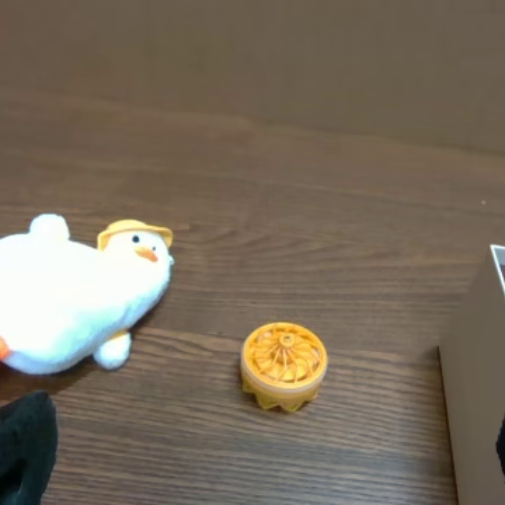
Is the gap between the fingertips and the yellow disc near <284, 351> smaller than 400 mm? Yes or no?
Yes

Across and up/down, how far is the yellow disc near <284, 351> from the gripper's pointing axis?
To line the gripper up with the yellow disc near <284, 351> in its own frame, it should move 2 mm to the right and 102 mm down.

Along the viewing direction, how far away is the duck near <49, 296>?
Roughly 236 mm from the viewpoint.

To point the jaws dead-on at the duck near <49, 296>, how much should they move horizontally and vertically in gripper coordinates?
To center the duck near <49, 296> on the tool axis, the gripper moves 120 mm to the left and 52 mm down.

